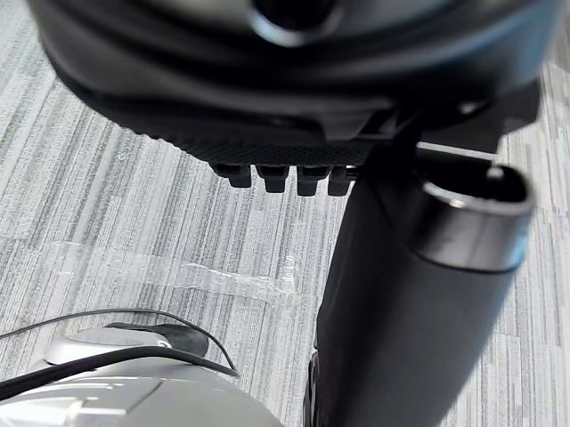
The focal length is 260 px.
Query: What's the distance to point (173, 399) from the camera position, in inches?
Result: 7.7 in
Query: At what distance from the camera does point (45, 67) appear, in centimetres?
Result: 57.9 cm
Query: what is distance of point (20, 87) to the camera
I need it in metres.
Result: 0.555 m
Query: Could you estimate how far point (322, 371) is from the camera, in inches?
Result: 2.4 in
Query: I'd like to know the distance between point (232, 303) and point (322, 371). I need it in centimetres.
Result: 58.1 cm
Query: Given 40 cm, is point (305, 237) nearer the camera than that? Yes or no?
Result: no
